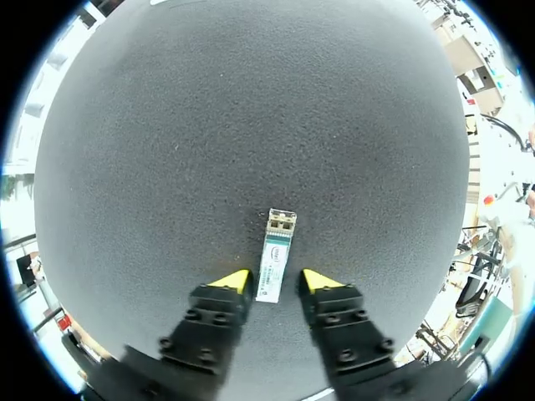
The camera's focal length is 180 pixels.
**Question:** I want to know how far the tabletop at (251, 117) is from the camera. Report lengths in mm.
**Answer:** 91 mm.

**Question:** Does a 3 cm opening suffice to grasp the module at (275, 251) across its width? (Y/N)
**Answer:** Y.

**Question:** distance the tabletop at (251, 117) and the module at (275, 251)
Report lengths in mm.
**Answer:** 75 mm.

